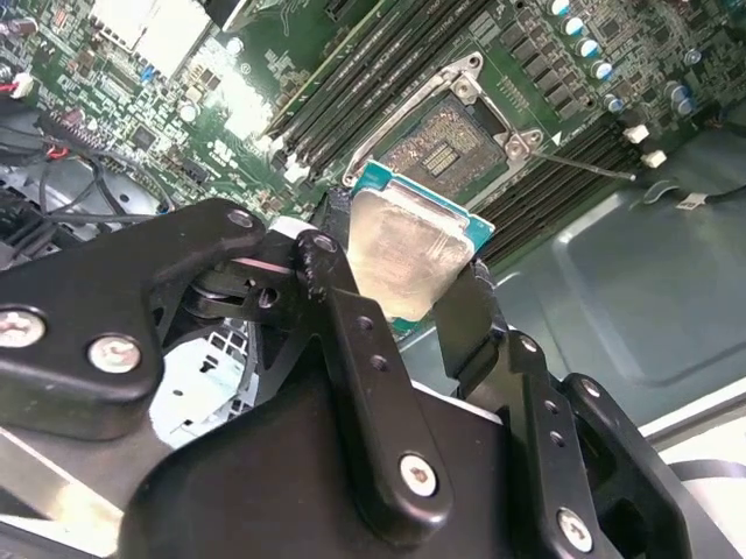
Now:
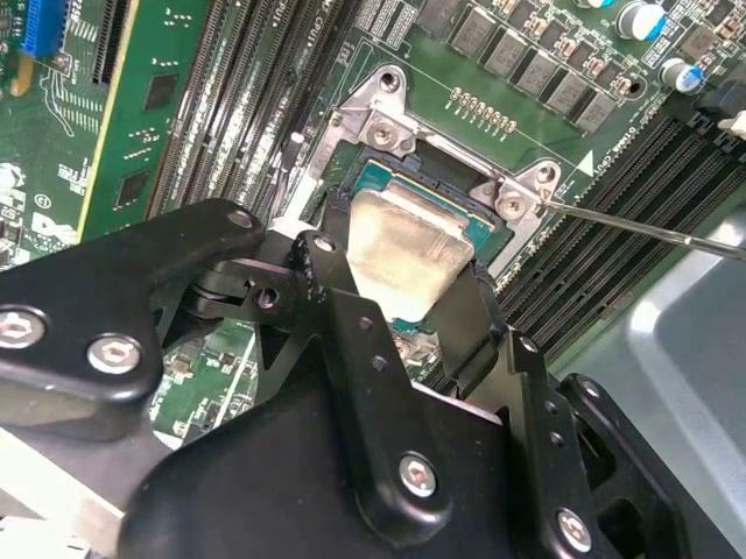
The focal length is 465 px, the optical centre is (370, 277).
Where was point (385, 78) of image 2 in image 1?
[471, 60]
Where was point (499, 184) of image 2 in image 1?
[511, 135]
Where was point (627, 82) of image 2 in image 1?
[587, 99]
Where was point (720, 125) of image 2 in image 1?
[624, 132]
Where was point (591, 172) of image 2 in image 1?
[558, 143]
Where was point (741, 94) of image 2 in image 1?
[635, 119]
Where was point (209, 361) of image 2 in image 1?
[296, 207]
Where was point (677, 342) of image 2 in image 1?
[578, 250]
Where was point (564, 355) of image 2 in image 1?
[513, 255]
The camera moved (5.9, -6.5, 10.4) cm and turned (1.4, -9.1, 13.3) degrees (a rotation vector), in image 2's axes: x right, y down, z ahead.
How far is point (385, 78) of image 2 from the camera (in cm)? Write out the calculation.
Match in image 1: (471, 60)
Lens distortion: small
Without the rotation = (471, 60) rotated by (-1.4, 9.1, -13.3) degrees = (495, 39)
Parallax in x = 495 - 385 = 110 px
Pixels from centre = 495 - 370 = 125 px
Depth = (focal length * move right - pixels from centre * move ahead) / parallax = (465 * 5.9 - 125 * 10.4) / 110 = (2743.5 - 1300) / 110 = 1443.5 / 110 = 13.1 cm
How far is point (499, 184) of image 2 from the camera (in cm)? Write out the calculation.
Match in image 1: (511, 135)
Lens distortion: small
Without the rotation = (511, 135) rotated by (-1.4, 9.1, -13.3) degrees = (556, 101)
Parallax in y = 101 - 184 = -83 px
Pixels from centre = 101 - 277 = -176 px
Depth = (focal length * move down - pixels from centre * move ahead) / parallax = (465 * (-6.5) - (-176) * 10.4) / (-83) = (-3022.5 - (-1830.4)) / (-83) = -1192.1 / (-83) = 14.4 cm
